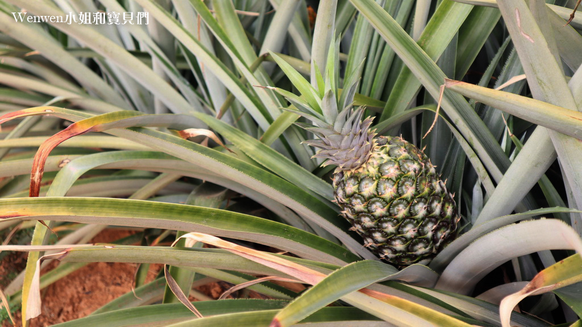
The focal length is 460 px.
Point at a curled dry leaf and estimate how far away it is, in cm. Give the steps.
Pixel: (252, 283)
Edges: (218, 298), (294, 279)
Span in the image = sqrt((294 - 218)^2 + (298 - 279)^2) = 78 px
True span ≈ 8.6 cm
Distance from the camera = focal length * true span / span in the image = 460 * 8.6 / 78 = 50.7 cm
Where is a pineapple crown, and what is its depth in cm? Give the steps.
Pixel: (332, 114)
Edges: (271, 53), (359, 167)
Span in the image = sqrt((359 - 271)^2 + (167 - 53)^2) = 144 px
True span ≈ 17.1 cm
Distance from the camera = focal length * true span / span in the image = 460 * 17.1 / 144 = 54.6 cm
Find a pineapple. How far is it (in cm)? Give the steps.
Pixel: (375, 173)
Edges: (274, 54), (435, 253)
Span in the image = sqrt((435 - 274)^2 + (253 - 54)^2) = 256 px
True span ≈ 31.4 cm
Distance from the camera = focal length * true span / span in the image = 460 * 31.4 / 256 = 56.4 cm
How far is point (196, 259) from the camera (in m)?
0.50
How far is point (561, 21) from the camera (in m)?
0.51
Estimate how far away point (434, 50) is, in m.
0.60
